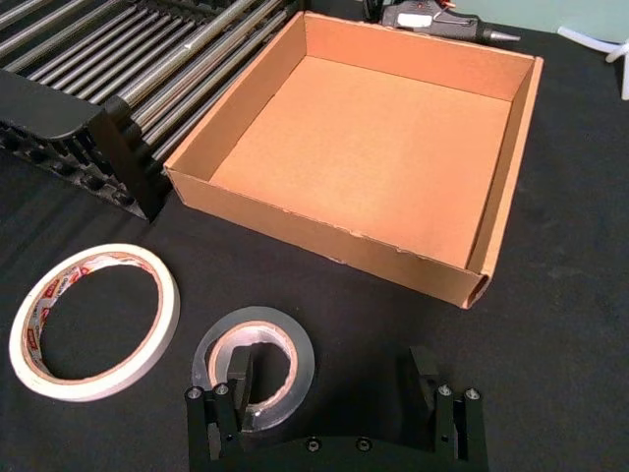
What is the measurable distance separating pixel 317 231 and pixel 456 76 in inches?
7.86

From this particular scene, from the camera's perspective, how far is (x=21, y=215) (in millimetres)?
278

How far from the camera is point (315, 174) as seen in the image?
283 millimetres

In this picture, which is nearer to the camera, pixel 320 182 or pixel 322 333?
pixel 322 333

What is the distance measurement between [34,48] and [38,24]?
0.021m

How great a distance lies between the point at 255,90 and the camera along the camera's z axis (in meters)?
0.307

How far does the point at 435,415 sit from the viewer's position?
147 mm

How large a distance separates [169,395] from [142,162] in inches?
5.62

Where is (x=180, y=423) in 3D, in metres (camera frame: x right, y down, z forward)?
(-0.069, 0.092, 0.195)

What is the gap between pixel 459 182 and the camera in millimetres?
271

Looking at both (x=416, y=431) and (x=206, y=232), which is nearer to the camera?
(x=416, y=431)

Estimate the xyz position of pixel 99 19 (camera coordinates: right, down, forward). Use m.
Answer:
(-0.223, -0.228, 0.392)

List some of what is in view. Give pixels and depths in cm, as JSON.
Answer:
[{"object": "brown box", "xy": [324, 251], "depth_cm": 23.9}, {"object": "silver tape", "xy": [287, 340], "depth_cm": 19.8}, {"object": "white tape", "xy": [99, 382], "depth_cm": 19.7}]

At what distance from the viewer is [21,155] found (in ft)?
1.019

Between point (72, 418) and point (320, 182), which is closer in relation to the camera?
point (72, 418)

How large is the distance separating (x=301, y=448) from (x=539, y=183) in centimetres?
24.3

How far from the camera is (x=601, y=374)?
0.197m

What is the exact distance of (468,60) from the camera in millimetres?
307
